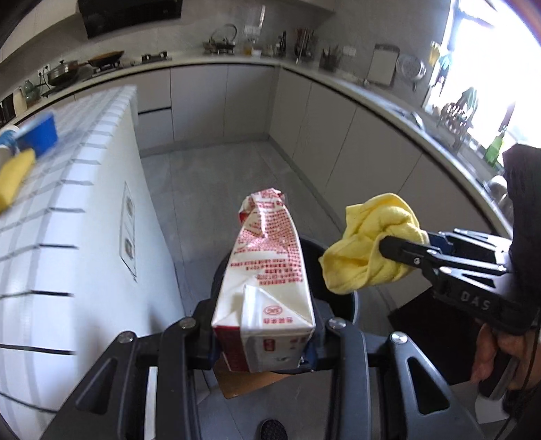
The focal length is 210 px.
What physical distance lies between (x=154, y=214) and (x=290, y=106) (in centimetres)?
126.5

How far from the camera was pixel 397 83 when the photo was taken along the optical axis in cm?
105.5

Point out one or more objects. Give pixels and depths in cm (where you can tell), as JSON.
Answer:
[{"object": "black round bin", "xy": [341, 298]}, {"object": "yellow sponge", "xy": [8, 181]}, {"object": "white gridded island", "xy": [60, 214]}, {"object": "blue bowl", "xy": [39, 135]}, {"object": "brown board", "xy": [247, 381], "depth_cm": 38.5}, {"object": "cloth", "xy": [369, 249], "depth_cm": 15.4}]

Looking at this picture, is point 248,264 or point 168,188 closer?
point 248,264

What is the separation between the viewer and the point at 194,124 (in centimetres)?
151.1

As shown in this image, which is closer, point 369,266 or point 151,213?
point 369,266

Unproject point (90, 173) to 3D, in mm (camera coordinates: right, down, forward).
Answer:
(-180, -50, 154)

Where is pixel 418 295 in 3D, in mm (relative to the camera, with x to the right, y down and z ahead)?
(737, 358, 818)

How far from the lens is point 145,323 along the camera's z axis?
0.277m

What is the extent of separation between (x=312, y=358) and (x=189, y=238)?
1137 mm

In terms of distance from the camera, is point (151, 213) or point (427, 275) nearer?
point (427, 275)

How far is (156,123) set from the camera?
1.350 meters

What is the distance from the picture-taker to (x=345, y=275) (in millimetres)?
149

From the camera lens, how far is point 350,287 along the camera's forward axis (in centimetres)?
14.6

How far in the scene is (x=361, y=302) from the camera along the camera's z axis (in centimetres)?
102.1

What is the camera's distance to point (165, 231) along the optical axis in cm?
110.2

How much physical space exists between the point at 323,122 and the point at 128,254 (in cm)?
123.7

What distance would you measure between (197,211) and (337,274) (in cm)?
119.7
